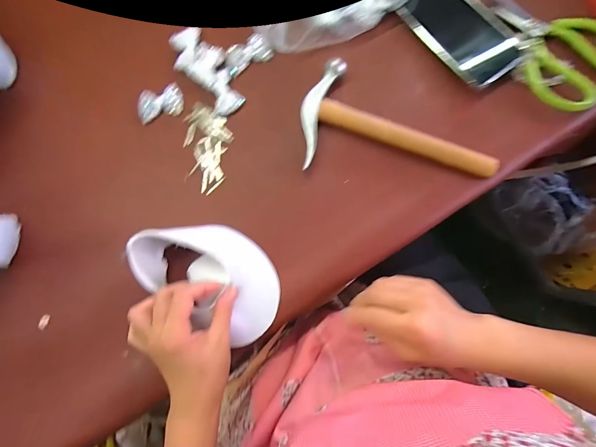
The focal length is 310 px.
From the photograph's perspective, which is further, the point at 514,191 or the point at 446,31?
the point at 514,191

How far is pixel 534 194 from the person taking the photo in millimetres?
924

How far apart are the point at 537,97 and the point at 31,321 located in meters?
0.680

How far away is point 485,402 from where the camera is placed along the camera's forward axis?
24.4 cm

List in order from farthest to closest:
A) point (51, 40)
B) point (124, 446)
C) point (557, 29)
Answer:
point (124, 446), point (51, 40), point (557, 29)

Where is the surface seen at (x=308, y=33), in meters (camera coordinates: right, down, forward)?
(0.013, -0.242, 0.398)

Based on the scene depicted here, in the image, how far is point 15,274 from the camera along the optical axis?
0.402 m

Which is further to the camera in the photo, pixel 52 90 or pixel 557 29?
pixel 52 90

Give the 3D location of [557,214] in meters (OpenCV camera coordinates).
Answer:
(0.747, -0.027, 0.902)

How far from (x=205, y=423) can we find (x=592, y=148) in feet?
2.163

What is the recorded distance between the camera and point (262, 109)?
411 mm

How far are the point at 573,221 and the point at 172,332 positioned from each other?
1.079 meters

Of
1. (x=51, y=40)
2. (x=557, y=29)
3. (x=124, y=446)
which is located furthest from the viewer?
(x=124, y=446)

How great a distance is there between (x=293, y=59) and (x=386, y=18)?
0.129 metres

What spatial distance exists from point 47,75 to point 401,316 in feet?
1.928

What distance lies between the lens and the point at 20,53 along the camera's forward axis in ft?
1.418

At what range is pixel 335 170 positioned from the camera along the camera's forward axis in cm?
39.5

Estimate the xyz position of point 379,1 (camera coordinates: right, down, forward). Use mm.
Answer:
(101, -277, 389)

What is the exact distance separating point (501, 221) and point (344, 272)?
31.48 inches

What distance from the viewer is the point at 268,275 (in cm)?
38.5

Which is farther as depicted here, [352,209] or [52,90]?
[52,90]

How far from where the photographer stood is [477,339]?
30.6 cm

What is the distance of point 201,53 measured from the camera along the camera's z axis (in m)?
0.412
